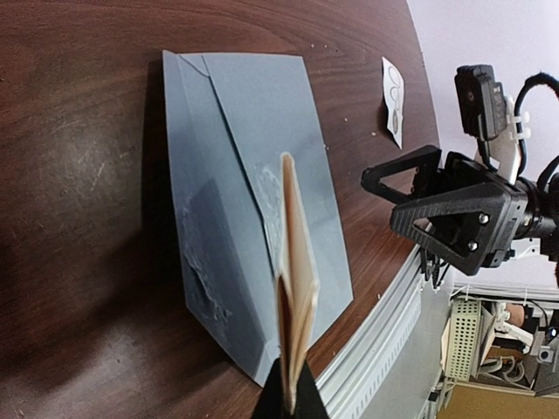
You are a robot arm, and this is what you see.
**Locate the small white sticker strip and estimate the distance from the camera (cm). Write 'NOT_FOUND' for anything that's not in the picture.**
395,98, 34.4 centimetres

